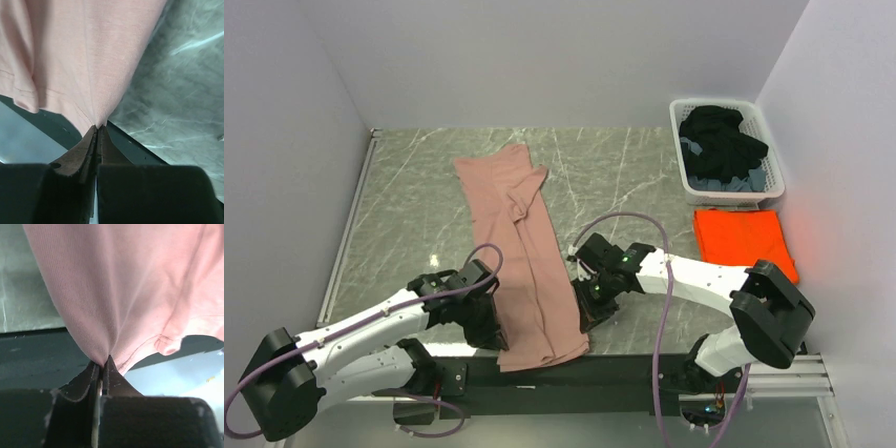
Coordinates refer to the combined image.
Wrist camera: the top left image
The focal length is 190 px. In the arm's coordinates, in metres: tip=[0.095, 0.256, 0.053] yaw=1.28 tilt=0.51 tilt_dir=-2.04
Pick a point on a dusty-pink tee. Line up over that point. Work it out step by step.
Dusty-pink tee: pixel (87, 43)
Where the gripper would land: (105, 119)
Error right in the image ≈ -0.027 m
Error up in the image ≈ 0.051 m
Image right, in the arm's axes = (cos(yaw), sin(yaw)) = (cos(1.28), sin(1.28)) = (0.287, 0.958)
Image up, in the arm's axes = (-sin(yaw), cos(yaw)) = (-0.958, 0.287)
Move = error right × image right + error up × image up = -0.027 × (0.287, 0.958) + 0.051 × (-0.958, 0.287) = (-0.057, -0.011) m
Goal = tip + move = (0.095, 0.256) + (-0.057, -0.011) = (0.038, 0.245) m
Distance to move = √((-0.057)² + (-0.011)²) = 0.058 m
Lined up already (within 0.02 m)? 0.058 ≥ 0.02, so no
